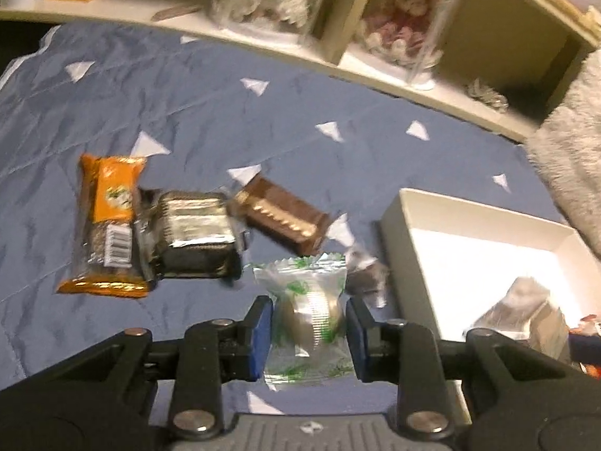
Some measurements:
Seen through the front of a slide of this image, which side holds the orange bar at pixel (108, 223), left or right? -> left
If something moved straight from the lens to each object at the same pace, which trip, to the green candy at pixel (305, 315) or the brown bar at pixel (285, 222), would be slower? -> the brown bar
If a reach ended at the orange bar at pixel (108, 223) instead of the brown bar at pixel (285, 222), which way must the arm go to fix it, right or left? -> right
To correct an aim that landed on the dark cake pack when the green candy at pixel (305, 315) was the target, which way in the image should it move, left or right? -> right
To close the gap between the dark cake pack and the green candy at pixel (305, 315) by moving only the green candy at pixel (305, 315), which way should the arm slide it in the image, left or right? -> left
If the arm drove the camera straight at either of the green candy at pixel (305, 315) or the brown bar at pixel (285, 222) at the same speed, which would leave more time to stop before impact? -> the brown bar
